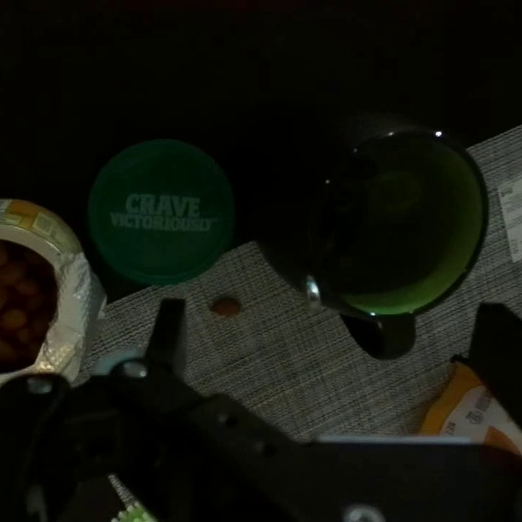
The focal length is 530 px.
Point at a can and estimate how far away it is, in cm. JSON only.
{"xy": [9, 220], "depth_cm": 24.9}
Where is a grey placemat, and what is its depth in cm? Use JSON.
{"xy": [277, 356], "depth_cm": 36.0}
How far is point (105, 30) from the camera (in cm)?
28.1
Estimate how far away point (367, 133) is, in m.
0.23
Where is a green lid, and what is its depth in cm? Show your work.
Position in the image: (161, 200)
Edge pixels: (88, 212), (233, 212)
Span in pixels = 233 - 88 = 145 px
Real span ≈ 8.4 cm
Depth = focal length * real span / span in pixels = 530 * 8.4 / 145 = 30.7 cm
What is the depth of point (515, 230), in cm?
37.6
